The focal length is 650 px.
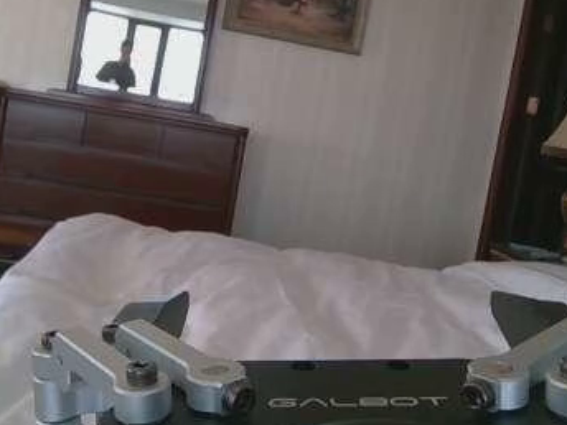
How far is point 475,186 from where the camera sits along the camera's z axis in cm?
391.0

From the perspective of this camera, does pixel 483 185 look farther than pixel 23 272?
Yes

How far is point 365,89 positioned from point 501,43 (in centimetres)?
89.8

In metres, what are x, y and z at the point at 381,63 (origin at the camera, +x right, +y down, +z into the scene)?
(0.569, -0.864, 3.693)

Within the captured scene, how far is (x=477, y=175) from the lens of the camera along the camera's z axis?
3901 mm

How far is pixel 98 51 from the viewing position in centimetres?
338.2

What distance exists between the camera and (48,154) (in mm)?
3013

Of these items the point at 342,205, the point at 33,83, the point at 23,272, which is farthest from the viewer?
the point at 342,205

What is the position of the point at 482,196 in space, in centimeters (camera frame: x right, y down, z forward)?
(120.9, -9.8, 392.6)

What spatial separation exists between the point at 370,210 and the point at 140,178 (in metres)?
1.395

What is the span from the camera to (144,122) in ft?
10.023

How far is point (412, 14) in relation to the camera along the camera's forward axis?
367.2 cm

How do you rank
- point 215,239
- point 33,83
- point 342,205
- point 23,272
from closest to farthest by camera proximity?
point 23,272, point 215,239, point 33,83, point 342,205

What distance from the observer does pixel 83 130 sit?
302.0 centimetres

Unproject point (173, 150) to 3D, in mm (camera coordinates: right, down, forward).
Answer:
(-519, -298, 3101)

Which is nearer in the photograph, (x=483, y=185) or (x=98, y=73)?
(x=98, y=73)

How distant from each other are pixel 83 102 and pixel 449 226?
221.6 centimetres

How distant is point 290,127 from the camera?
366.8cm

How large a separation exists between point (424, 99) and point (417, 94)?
0.167ft

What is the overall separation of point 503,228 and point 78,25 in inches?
103.37

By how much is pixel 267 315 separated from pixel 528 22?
3199 mm

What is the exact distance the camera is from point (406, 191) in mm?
3843
